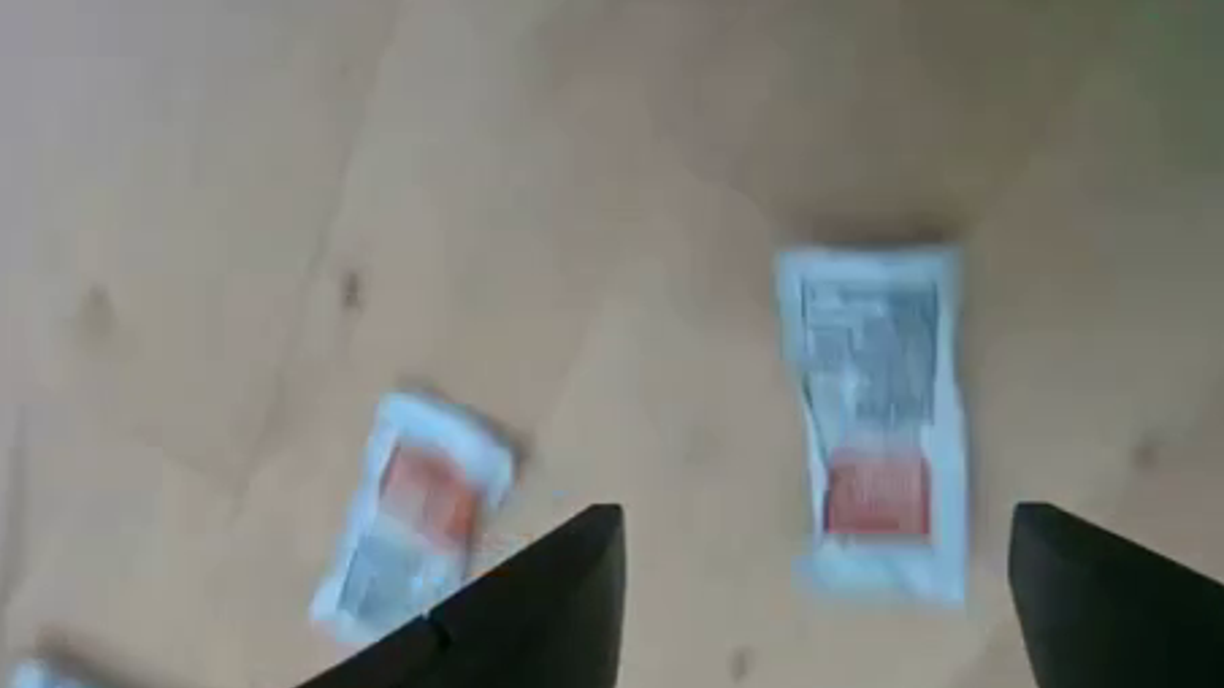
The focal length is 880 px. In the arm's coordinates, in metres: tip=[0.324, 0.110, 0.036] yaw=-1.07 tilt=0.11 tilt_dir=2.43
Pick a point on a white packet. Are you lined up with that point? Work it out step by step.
White packet: pixel (867, 302)
Going straight down, the gripper lands at: (818, 408)
Offset right in the picture ≈ 0.008 m
Offset up in the picture ≈ 0.019 m
Picture right, in the arm's axes = (cos(yaw), sin(yaw)) = (cos(-1.07), sin(-1.07)) = (0.480, -0.877)
Picture up, in the arm's axes = (-sin(yaw), cos(yaw)) = (0.877, 0.480)
Move = offset right × picture right + offset up × picture up = 0.008 × (0.480, -0.877) + 0.019 × (0.877, 0.480) = (0.021, 0.002) m
New position = tip + move = (0.324, 0.110) + (0.021, 0.002) = (0.345, 0.112) m
Distance to move = √(0.021² + 0.002²) = 0.021 m
Lined up (within 0.02 m)? 0.021 ≥ 0.02, so no
